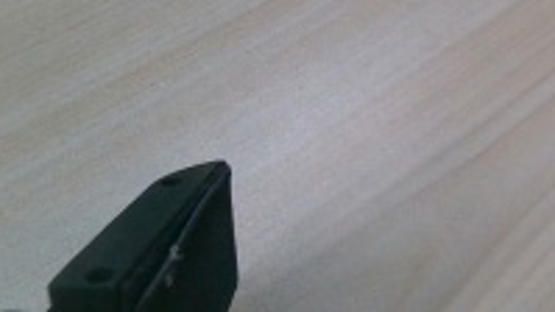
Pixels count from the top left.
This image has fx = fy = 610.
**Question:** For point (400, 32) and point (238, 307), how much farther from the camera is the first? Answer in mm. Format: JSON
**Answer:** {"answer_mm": 30}

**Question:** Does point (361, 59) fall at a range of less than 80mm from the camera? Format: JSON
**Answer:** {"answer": false}

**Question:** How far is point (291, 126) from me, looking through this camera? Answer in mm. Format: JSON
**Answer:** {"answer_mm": 144}

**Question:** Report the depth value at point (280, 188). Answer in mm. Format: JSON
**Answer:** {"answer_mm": 137}

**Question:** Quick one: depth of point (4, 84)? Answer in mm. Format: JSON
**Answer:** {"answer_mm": 145}

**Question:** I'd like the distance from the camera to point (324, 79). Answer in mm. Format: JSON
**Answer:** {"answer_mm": 150}

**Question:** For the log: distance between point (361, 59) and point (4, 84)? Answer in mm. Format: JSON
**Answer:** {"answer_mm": 81}

